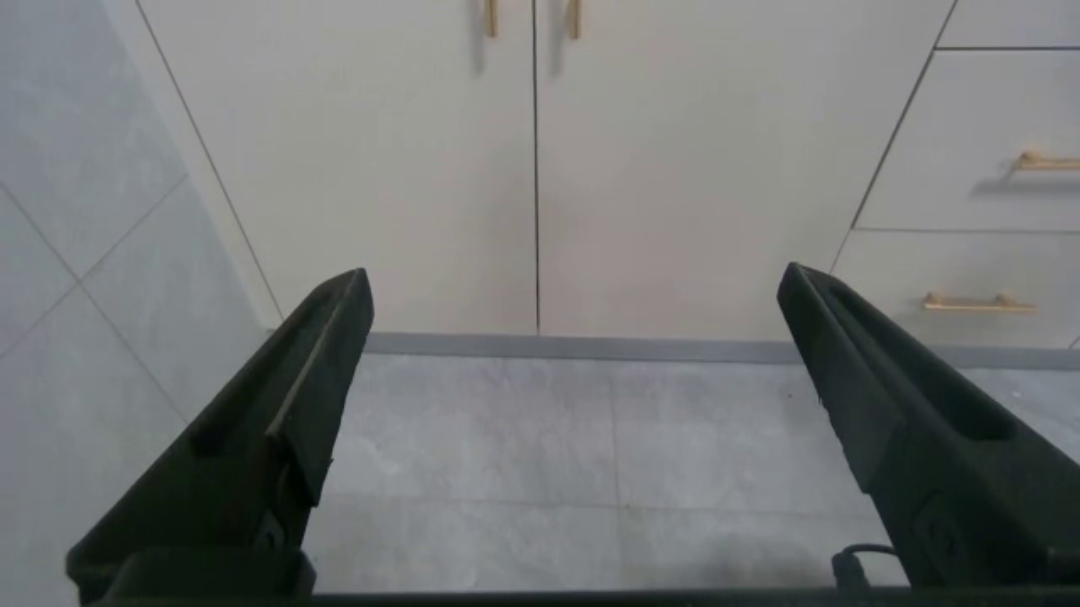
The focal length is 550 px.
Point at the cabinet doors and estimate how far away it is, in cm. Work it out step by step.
Location: (709, 152)
Edges: (539, 170), (874, 170)
Size in pixels = 874 - 539 = 335 px
Physical size ≈ 42.2 cm
Depth = focal length * physical size / size in pixels = 550 * 42.2 / 335 = 69.3 cm
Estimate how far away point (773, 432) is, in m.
0.909
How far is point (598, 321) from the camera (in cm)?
89.4
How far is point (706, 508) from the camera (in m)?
0.813
